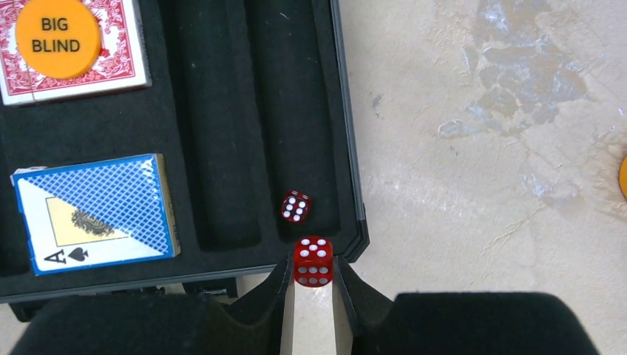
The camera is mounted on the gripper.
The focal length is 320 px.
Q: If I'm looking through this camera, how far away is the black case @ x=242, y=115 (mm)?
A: about 218 mm
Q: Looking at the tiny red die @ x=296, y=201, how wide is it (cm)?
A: about 1.8 cm
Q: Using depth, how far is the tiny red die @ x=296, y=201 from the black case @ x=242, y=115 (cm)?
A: about 7.0 cm
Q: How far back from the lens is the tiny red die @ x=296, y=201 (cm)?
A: about 20.8 cm
